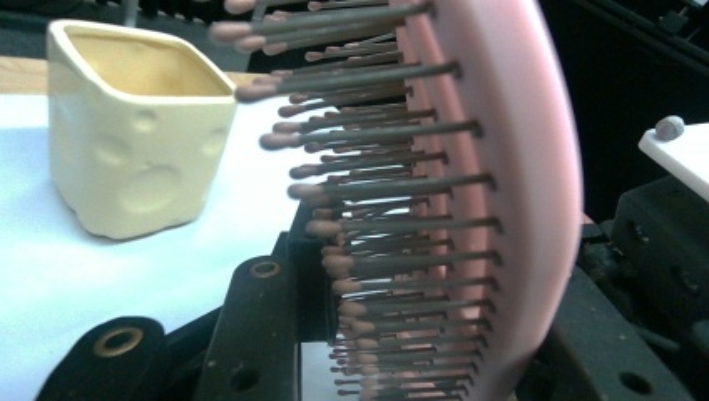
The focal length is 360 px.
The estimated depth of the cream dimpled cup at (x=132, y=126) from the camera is 18.5 centimeters.
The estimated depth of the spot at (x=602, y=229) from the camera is 15.2 centimeters.
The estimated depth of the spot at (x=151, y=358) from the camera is 5.5 centimeters.
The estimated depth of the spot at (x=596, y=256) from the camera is 14.3 centimeters.
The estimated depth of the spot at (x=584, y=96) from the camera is 92.0 centimeters.
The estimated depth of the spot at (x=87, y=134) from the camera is 19.0 centimeters.
